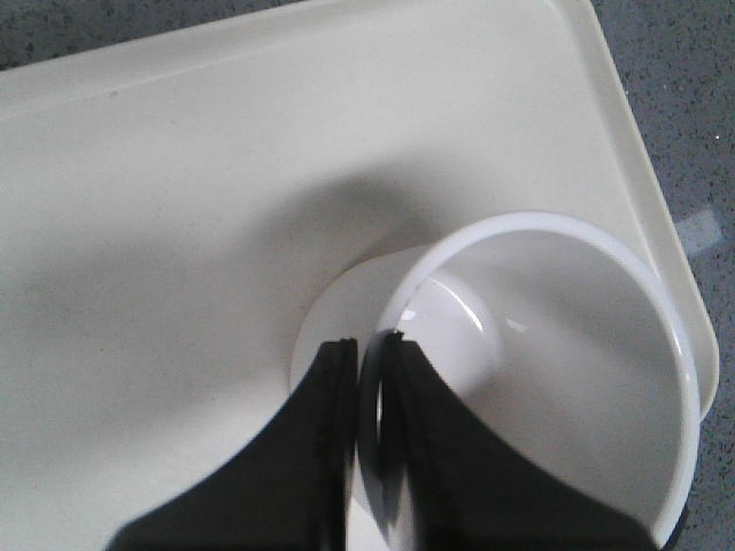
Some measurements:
[request] From the camera, how far is the spot at pixel (x=333, y=417)?
[reply] 8.3 cm.
[request] Depth-wise, which is further back, the spot at pixel (x=136, y=74) or the spot at pixel (x=610, y=224)?
[reply] The spot at pixel (x=610, y=224).
[request] For the spot at pixel (x=93, y=263) and the spot at pixel (x=286, y=520), which is farther from the camera?
[reply] The spot at pixel (x=93, y=263).
[request] Determine the distance from the spot at pixel (x=93, y=263) to the spot at pixel (x=265, y=173).
[reply] 6.3 cm.
[request] Tell me the distance from the viewpoint to the spot at pixel (x=265, y=173).
[reply] 20.1 cm.
[request] Taking 43 cm as the threshold, is the spot at pixel (x=190, y=204) beyond it from the camera?
[reply] No.
